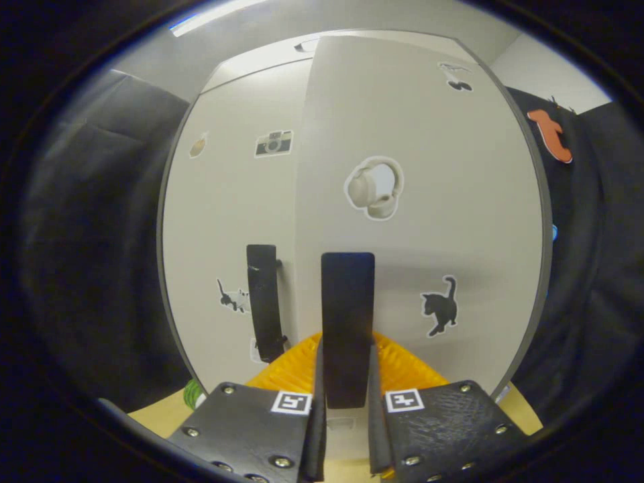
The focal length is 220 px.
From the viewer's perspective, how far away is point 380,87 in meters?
0.147

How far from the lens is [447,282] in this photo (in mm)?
139

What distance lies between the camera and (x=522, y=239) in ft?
0.399

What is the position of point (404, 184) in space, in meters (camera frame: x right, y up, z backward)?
(0.060, 0.049, -0.146)

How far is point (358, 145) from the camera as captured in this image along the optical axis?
153mm

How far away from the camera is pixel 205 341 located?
21.1 cm

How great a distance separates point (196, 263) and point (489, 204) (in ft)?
0.949

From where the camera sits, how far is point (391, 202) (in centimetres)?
14.8

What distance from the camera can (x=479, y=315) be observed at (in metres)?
0.131

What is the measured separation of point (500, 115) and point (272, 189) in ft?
0.812

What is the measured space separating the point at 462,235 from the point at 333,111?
0.160m

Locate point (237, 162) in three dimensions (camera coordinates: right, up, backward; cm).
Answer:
(-8.8, 9.2, -19.5)

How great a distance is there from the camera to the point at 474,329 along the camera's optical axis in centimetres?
13.2

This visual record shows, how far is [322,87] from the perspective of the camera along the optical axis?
160 mm

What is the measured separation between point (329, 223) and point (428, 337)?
0.430ft

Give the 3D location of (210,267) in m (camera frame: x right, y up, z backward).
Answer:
(-0.118, -0.030, -0.203)

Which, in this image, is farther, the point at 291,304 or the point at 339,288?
the point at 291,304

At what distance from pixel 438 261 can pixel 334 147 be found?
0.128 metres

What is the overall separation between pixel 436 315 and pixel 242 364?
215mm

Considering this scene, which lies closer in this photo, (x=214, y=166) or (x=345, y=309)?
(x=345, y=309)

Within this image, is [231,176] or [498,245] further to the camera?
[231,176]
